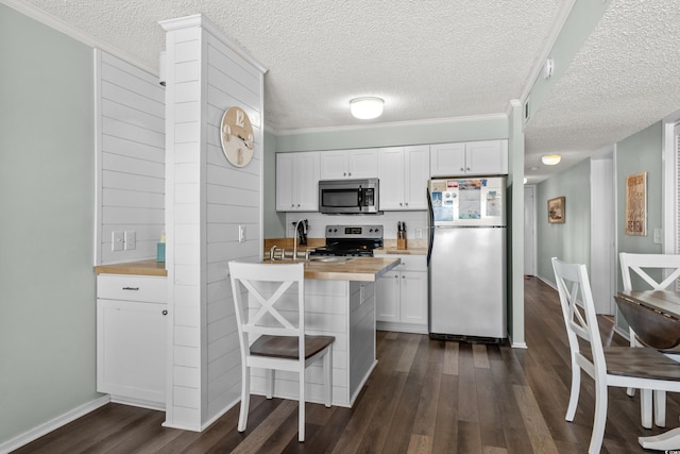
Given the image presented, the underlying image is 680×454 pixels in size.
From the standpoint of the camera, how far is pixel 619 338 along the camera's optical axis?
4039mm

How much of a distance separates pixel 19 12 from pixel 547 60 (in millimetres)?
3178

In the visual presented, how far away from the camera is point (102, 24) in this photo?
2379mm

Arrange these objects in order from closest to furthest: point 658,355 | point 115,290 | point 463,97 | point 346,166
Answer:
point 658,355, point 115,290, point 463,97, point 346,166

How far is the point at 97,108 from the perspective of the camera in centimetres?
258

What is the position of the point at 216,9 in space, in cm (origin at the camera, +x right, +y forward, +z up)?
(-70, 223, 124)

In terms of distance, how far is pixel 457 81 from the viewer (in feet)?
10.8

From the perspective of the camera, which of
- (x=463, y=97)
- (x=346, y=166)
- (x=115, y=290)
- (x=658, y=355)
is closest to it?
(x=658, y=355)

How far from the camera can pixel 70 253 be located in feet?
7.97

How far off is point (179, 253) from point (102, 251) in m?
0.70

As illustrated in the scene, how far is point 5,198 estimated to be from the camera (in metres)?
2.09

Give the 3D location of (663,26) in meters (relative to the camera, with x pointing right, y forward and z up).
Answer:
(1.47, 1.79, 0.91)

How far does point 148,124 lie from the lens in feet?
9.87

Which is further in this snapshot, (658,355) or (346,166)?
(346,166)

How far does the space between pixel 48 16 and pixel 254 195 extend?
5.17 feet

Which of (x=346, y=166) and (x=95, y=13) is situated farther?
(x=346, y=166)

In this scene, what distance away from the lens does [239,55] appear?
2719 mm

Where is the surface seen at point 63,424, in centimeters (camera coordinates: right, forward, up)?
(-166, 235, -118)

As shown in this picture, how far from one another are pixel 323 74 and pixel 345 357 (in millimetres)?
2175

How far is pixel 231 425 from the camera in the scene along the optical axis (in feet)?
7.60

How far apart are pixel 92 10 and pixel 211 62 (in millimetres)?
679

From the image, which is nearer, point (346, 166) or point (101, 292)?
point (101, 292)

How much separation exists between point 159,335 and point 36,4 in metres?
2.01
